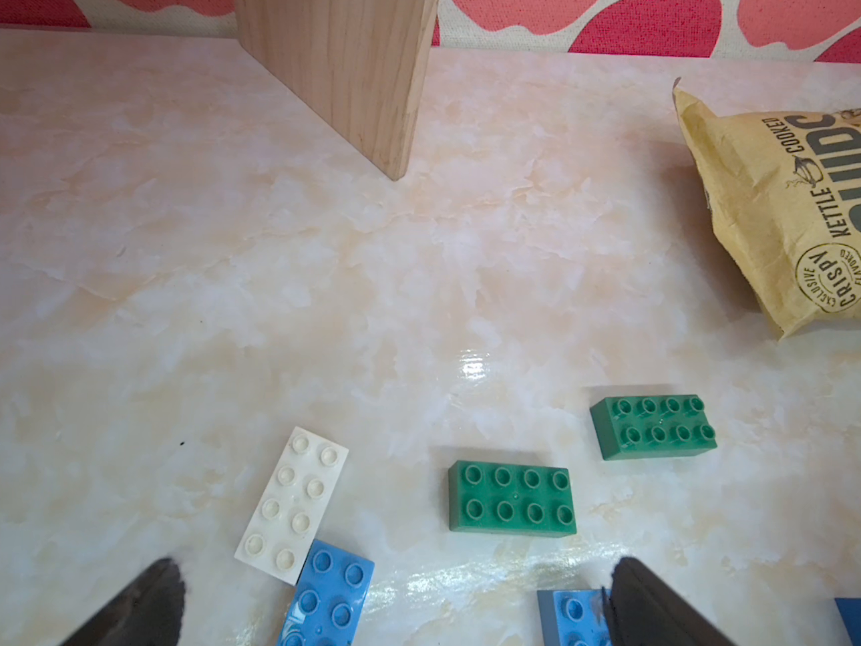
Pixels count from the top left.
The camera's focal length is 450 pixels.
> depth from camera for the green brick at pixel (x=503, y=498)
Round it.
0.24 metres
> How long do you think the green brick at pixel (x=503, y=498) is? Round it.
0.07 metres
